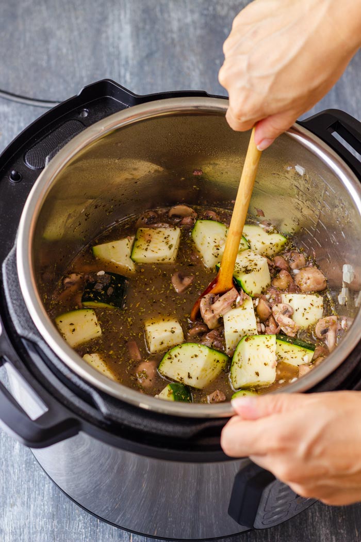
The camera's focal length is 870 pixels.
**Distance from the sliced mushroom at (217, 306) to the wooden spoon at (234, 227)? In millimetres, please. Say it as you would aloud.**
Sixty-two millimetres.

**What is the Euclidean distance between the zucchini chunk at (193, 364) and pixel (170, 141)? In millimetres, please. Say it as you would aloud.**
One hundred sixty-four millimetres.

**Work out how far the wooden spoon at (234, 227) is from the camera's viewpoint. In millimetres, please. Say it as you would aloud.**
Five hundred ninety-eight millimetres.

